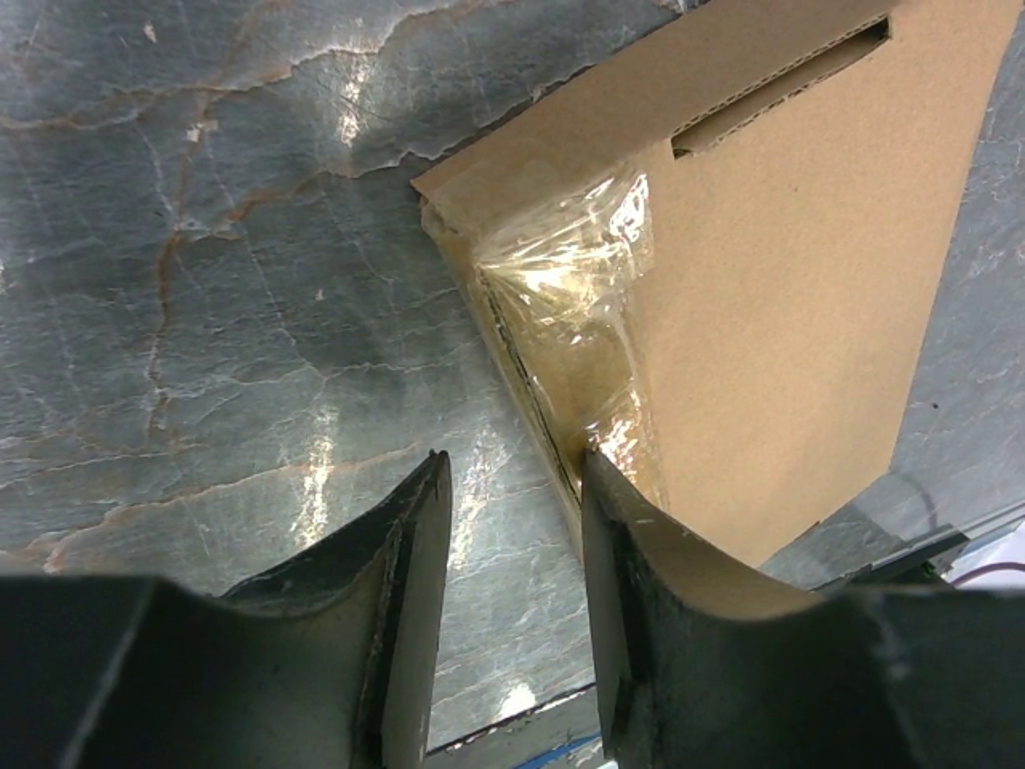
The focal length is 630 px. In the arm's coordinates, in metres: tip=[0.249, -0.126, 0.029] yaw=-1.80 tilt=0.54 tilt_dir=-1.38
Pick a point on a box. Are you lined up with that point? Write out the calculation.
Box: at (780, 144)
Going straight down, the gripper lands at: (467, 409)
Gap right in the picture ≈ 0.051 m
Gap up in the picture ≈ 0.071 m
Picture right, in the arm's axes = (cos(yaw), sin(yaw)) = (cos(-1.80), sin(-1.80)) = (-0.227, -0.974)
Picture up, in the arm's axes = (-sin(yaw), cos(yaw)) = (0.974, -0.227)
Move = gap right * picture right + gap up * picture up = 0.051 * (-0.227, -0.974) + 0.071 * (0.974, -0.227) = (0.058, -0.066) m
Goal = tip + move = (0.249, -0.126) + (0.058, -0.066) = (0.307, -0.192) m
Length of the move = sqrt(0.058^2 + (-0.066)^2) = 0.088 m
Lined up (within 0.02 m)? 0.088 >= 0.02, so no
